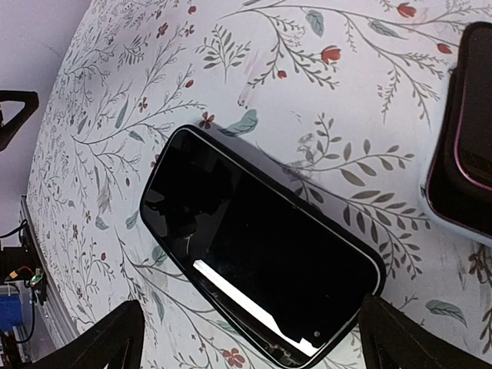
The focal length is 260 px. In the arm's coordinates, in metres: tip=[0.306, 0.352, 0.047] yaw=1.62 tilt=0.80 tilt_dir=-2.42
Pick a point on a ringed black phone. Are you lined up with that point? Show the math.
Ringed black phone: pixel (289, 277)
Spot straight below the gripper: (282, 299)
Offset right in the picture ≈ 0.004 m
Offset up in the picture ≈ 0.012 m
Picture right, in the arm's axes = (cos(yaw), sin(yaw)) = (cos(1.62), sin(1.62)) = (-0.049, 0.999)
Picture up, in the arm's axes = (-sin(yaw), cos(yaw)) = (-0.999, -0.049)
Move = offset right × picture right + offset up × picture up = 0.004 × (-0.049, 0.999) + 0.012 × (-0.999, -0.049) = (-0.012, 0.003) m
Target = tip + move = (0.306, 0.352) + (-0.012, 0.003) = (0.294, 0.355) m
Length of the move = √((-0.012)² + 0.003²) = 0.012 m
Lined up (within 0.02 m)? 0.012 < 0.02, so yes
